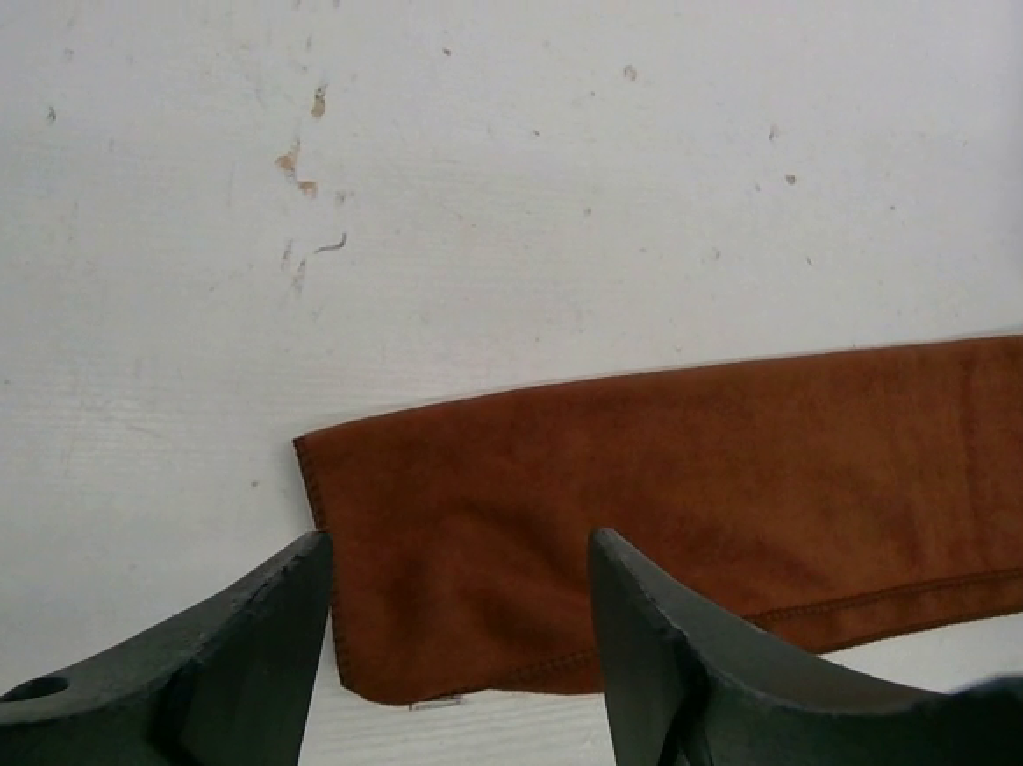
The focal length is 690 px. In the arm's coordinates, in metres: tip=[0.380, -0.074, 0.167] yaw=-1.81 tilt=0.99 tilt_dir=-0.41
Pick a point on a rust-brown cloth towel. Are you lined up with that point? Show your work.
Rust-brown cloth towel: at (851, 498)
Where the gripper would land, going straight down: (384, 524)
Gap right in the picture ≈ 0.247 m
Gap up in the picture ≈ 0.013 m
Picture right, in the arm's axes = (cos(yaw), sin(yaw)) = (cos(-1.81), sin(-1.81)) = (-0.237, -0.972)
Picture up, in the arm's axes = (-sin(yaw), cos(yaw)) = (0.972, -0.237)
Move = gap right · picture right + gap up · picture up = 0.247 · (-0.237, -0.972) + 0.013 · (0.972, -0.237) = (-0.046, -0.243) m
Target = tip + move = (0.380, -0.074) + (-0.046, -0.243) = (0.334, -0.317) m
Length of the move = √((-0.046)² + (-0.243)²) = 0.247 m
Lined up (within 0.02 m)? 0.247 ≥ 0.02, so no
